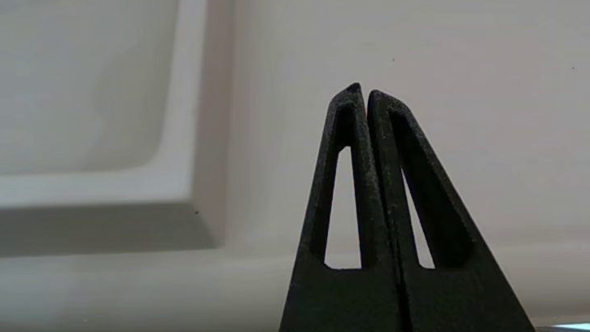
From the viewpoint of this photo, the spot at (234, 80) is 303 millimetres away.
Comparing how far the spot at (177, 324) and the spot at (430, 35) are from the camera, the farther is the spot at (430, 35).
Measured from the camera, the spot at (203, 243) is 248 millimetres away.
